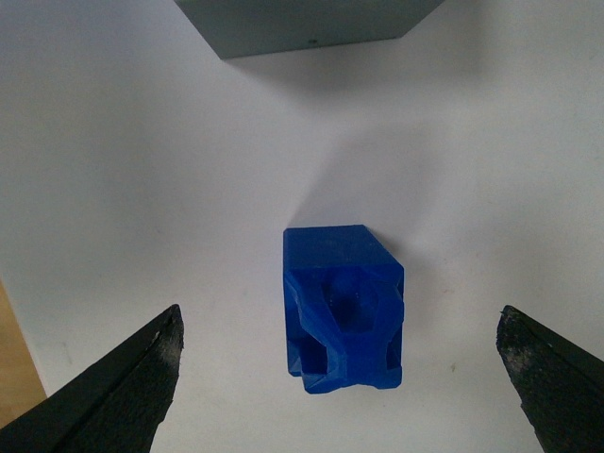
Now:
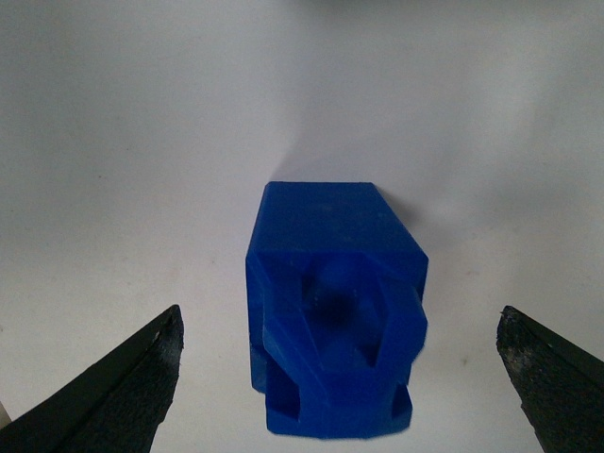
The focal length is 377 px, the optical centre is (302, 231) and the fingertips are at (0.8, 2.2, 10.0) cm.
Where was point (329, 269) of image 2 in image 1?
[339, 279]
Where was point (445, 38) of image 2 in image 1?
[406, 119]
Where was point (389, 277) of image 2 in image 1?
[375, 280]
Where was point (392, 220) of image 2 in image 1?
[378, 247]
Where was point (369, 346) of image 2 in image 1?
[368, 324]
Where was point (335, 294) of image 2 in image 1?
[343, 298]
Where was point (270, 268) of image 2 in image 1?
[299, 279]
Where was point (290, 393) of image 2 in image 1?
[318, 360]
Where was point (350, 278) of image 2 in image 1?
[353, 285]
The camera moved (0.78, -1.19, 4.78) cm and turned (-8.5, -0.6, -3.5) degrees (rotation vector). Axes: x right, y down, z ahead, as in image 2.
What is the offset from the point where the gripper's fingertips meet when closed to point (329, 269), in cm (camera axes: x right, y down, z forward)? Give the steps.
Same point in image 1: (339, 279)
Lens distortion: small
Corrected for the turn = (339, 279) rotated by (8.5, 0.6, 3.5) degrees = (341, 225)
Disparity in y = 225 - 269 = -44 px
Pixels from centre = 225 - 231 = -6 px
Depth = (focal length * move down - pixels from centre * move ahead) / disparity = (377 * (-1.19) - (-6) * 4.78) / (-44) = (-448.63 - (-28.68)) / (-44) = -419.95 / (-44) = 9.5 cm
Right of the camera = (x - centre x) * depth / focal length = (329 - 302) * 9.5 / 377 = 0.7 cm
Down from the camera = (y - centre y) * depth / focal length = (269 - 231) * 9.5 / 377 = 1.0 cm
From the fingertips = (right, down, depth) - fingertips = (0.7, 1.0, 9.5) - (0.8, 2.2, 10.0) = (-0.1, -1.2, -0.5) cm
Would closing now pinch that exact spot? maybe
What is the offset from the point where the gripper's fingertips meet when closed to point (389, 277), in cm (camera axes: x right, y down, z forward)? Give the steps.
Same point in image 1: (375, 280)
Lens distortion: small
Corrected for the turn = (375, 280) rotated by (8.5, 0.6, 3.5) degrees = (377, 228)
Disparity in y = 228 - 277 = -49 px
Pixels from centre = 228 - 231 = -3 px
Depth = (focal length * move down - pixels from centre * move ahead) / disparity = (377 * (-1.19) - (-3) * 4.78) / (-49) = (-448.63 - (-14.34)) / (-49) = -434.29 / (-49) = 8.9 cm
Right of the camera = (x - centre x) * depth / focal length = (389 - 302) * 8.9 / 377 = 2.1 cm
Down from the camera = (y - centre y) * depth / focal length = (277 - 231) * 8.9 / 377 = 1.1 cm
From the fingertips = (right, down, depth) - fingertips = (2.1, 1.1, 8.9) - (0.8, 2.2, 10.0) = (1.3, -1.1, -1.1) cm
Would closing now pinch that exact spot? maybe
